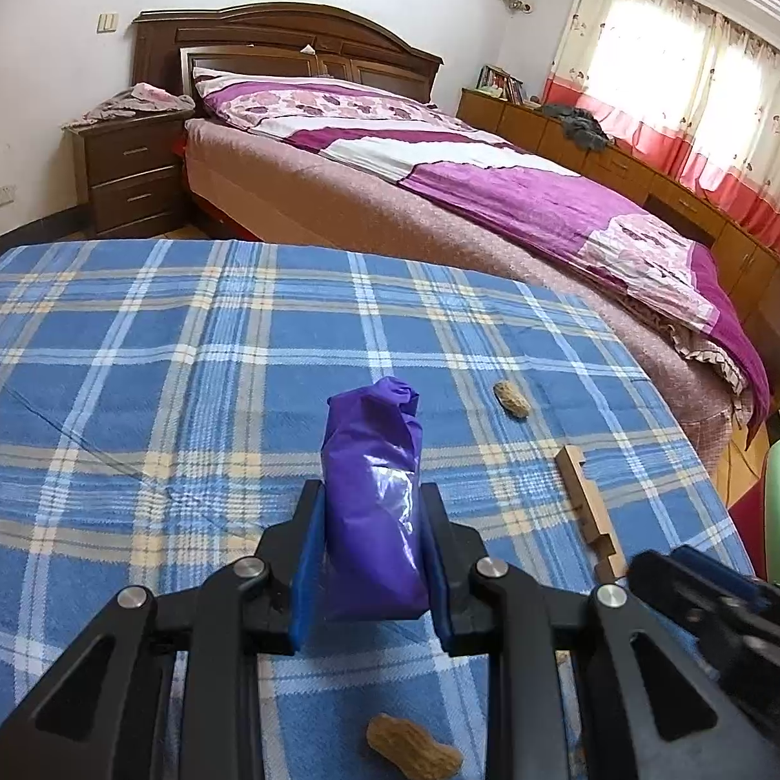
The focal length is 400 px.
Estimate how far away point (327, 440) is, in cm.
12.4
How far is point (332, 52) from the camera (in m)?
1.568
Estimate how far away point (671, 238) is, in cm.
110.4
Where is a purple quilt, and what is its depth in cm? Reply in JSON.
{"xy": [562, 215], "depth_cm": 67.6}
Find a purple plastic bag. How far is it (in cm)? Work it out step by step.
Location: (372, 443)
Edge pixels: (325, 499), (417, 497)
Span in the image = √((417 − 325)² + (499 − 497)²) = 92 px
Actual span ≈ 2.6 cm
Depth = focal length × actual span ÷ span in the image = 400 × 2.6 ÷ 92 = 11.3 cm
